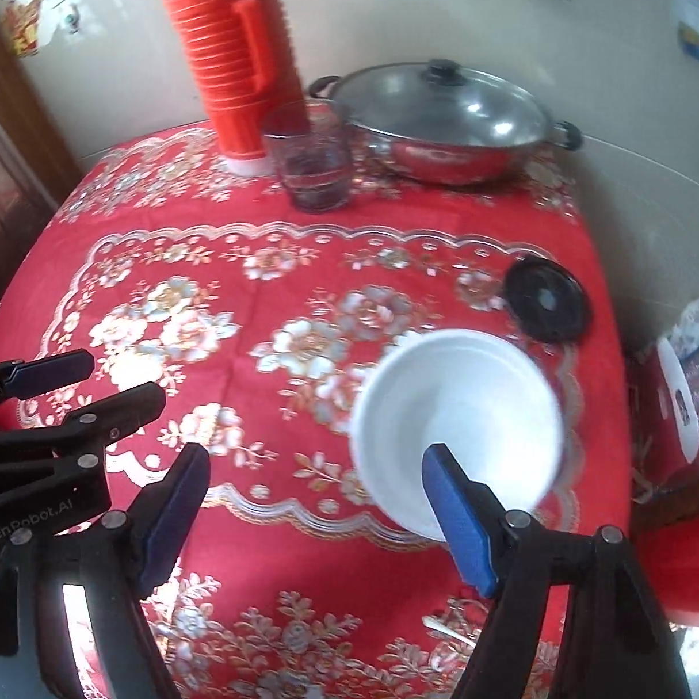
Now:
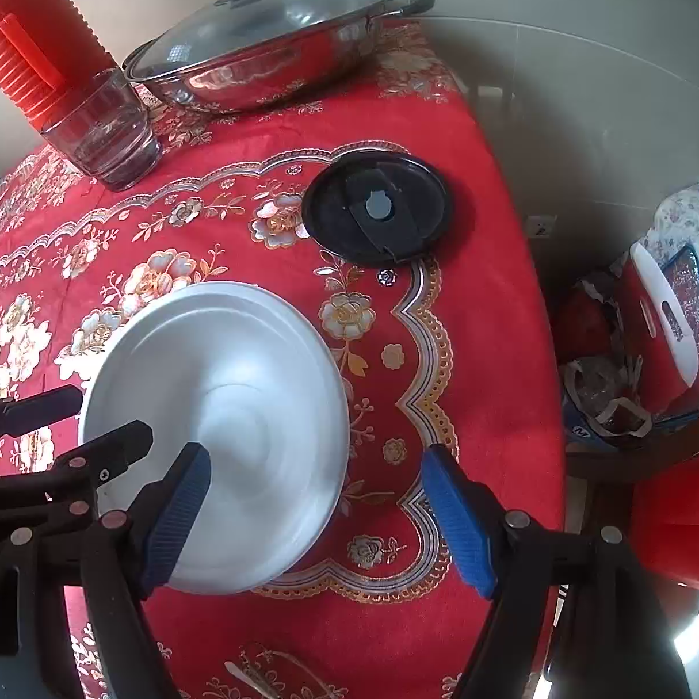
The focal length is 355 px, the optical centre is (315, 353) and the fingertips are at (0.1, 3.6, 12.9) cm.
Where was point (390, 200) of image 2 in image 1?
[554, 298]
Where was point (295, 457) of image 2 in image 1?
[518, 463]
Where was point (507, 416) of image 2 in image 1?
[608, 455]
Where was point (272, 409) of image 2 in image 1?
[492, 424]
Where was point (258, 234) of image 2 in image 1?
[462, 296]
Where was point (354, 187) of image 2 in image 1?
[528, 280]
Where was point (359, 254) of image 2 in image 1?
[536, 330]
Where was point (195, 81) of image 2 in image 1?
[408, 149]
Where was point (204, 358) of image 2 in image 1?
[449, 381]
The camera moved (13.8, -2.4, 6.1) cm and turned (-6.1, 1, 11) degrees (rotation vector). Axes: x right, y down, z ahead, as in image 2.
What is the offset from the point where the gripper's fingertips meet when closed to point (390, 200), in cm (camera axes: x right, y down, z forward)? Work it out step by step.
Match in image 1: (554, 298)
Lens distortion: too large to triangulate
Estimated depth ≈ 17.8 cm
Right of the camera ≈ 4.1 cm
Down from the camera ≈ -8.4 cm
Offset = (right, down, depth) − fingertips = (4.1, -8.4, 17.8) − (0.1, 3.6, 12.9) = (4.0, -12.0, 4.9) cm
Between the fingers? no
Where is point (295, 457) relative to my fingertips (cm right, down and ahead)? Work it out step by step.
Match in image 1: (518, 463)
Lens distortion: too large to triangulate
Estimated depth ≈ 15.1 cm
Right of the camera ≈ -0.9 cm
Down from the camera ≈ 4.6 cm
Offset = (right, down, depth) − fingertips = (-0.9, 4.6, 15.1) − (0.1, 3.6, 12.9) = (-1.0, 1.0, 2.2) cm
Between the fingers? no
